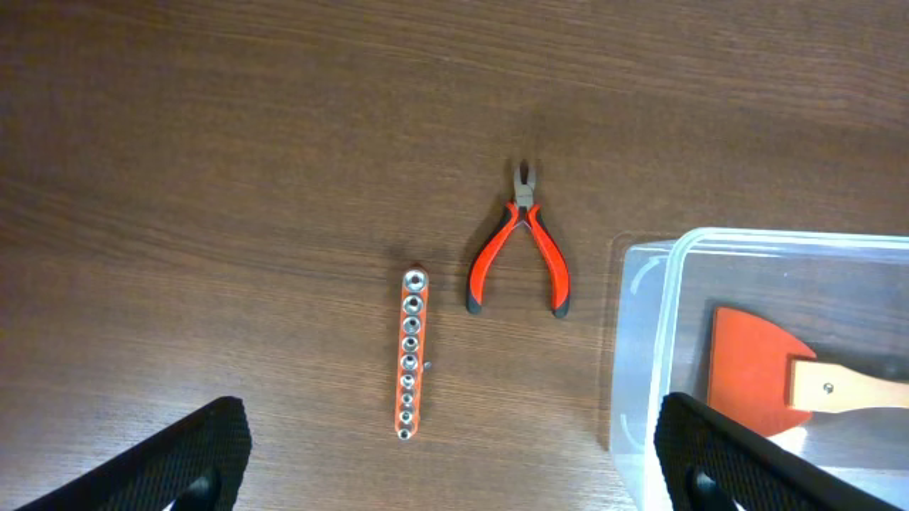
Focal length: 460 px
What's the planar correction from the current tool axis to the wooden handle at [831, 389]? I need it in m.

0.266 m right and 0.155 m down

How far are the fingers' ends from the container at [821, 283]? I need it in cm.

~36.5 cm

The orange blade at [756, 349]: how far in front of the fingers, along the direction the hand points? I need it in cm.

~19.5 cm

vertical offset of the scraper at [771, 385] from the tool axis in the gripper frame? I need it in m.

0.154 m down

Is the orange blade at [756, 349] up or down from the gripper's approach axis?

Down

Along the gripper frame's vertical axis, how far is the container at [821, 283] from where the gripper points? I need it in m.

0.095 m down

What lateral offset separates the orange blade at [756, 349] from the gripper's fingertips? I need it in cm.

21.6 cm right

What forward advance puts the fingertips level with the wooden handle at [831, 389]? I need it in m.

~0.178 m

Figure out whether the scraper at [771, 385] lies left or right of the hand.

Right

